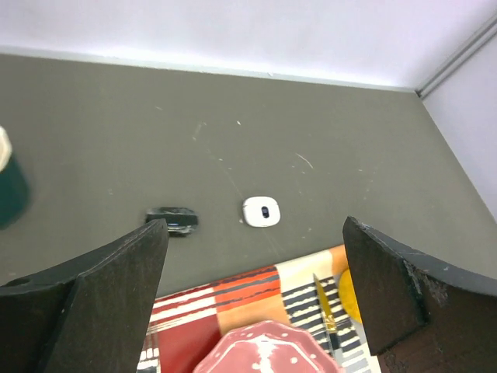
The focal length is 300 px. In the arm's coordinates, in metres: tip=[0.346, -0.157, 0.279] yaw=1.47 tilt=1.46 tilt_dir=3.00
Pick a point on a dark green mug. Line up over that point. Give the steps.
Dark green mug: pixel (14, 190)
Where the gripper would land: (181, 317)
Gap right in the picture ≈ -0.188 m
Gap up in the picture ≈ 0.095 m
Picture right, in the arm's axes = (cos(yaw), sin(yaw)) = (cos(1.47), sin(1.47)) = (0.101, 0.995)
Picture up, in the arm's axes = (-sin(yaw), cos(yaw)) = (-0.995, 0.101)
Move = gap right * picture right + gap up * picture up = -0.188 * (0.101, 0.995) + 0.095 * (-0.995, 0.101) = (-0.114, -0.177) m
New position = tip + move = (0.346, -0.157) + (-0.114, -0.177) = (0.232, -0.334) m
Distance to move = sqrt((-0.114)^2 + (-0.177)^2) = 0.211 m
Lined up before moving (within 0.02 m)? 0.211 >= 0.02, so no
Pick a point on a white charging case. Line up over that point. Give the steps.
White charging case: pixel (261, 210)
Where the gripper would land: (181, 317)
Gap right in the picture ≈ 0.092 m
Gap up in the picture ≈ 0.149 m
Picture right, in the arm's axes = (cos(yaw), sin(yaw)) = (cos(1.47), sin(1.47)) = (0.101, 0.995)
Picture up, in the arm's axes = (-sin(yaw), cos(yaw)) = (-0.995, 0.101)
Move = gap right * picture right + gap up * picture up = 0.092 * (0.101, 0.995) + 0.149 * (-0.995, 0.101) = (-0.139, 0.107) m
New position = tip + move = (0.346, -0.157) + (-0.139, 0.107) = (0.207, -0.050) m
Distance to move = sqrt((-0.139)^2 + 0.107^2) = 0.175 m
Lined up before moving (within 0.02 m)? 0.175 >= 0.02, so no
